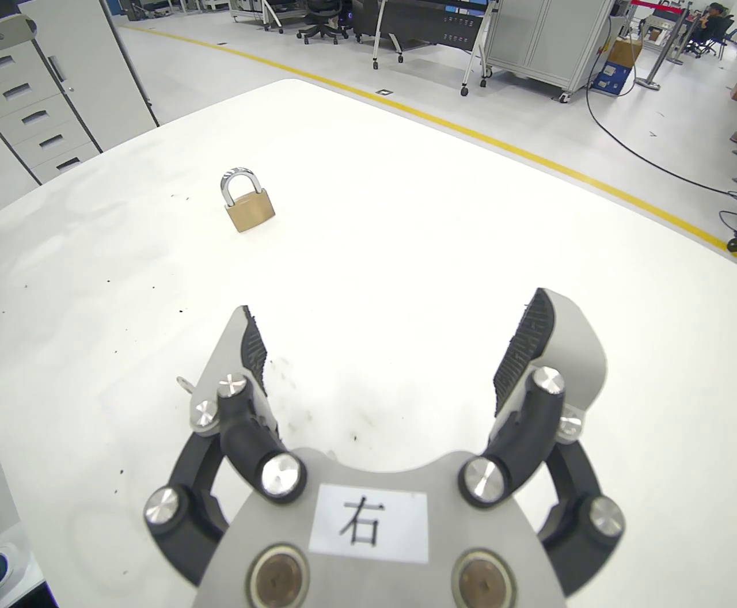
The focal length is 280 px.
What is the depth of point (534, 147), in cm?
186.7
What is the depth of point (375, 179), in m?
0.348
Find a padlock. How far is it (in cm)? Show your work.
Position in the image: (249, 209)
Edges: (225, 206), (262, 188)
Size in the image = √((262 − 225)² + (206 − 188)²) = 41 px
True size ≈ 4.1 cm
Depth = focal length × true size ÷ size in the image = 280 × 4.1 ÷ 41 = 28.0 cm
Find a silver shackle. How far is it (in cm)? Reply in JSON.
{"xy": [231, 174], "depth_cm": 25.2}
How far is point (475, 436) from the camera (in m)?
0.181
